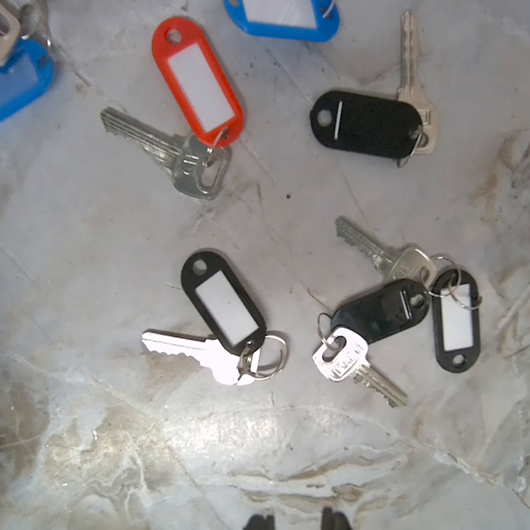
### Would the claim 'the red-tagged key near column 197, row 81 sits to the left of the blue-tagged key near column 282, row 8 from the camera's view' be a mistake?
no

### Numbering the items starting from the image's right edge, which gets number 1, the red-tagged key near column 197, row 81 or the blue-tagged key near column 282, row 8?
the blue-tagged key

### Assuming grippers parked at each side edge of the image and the closer one picks things up, will the left gripper pick up the black-tagged key near column 367, row 124?
no

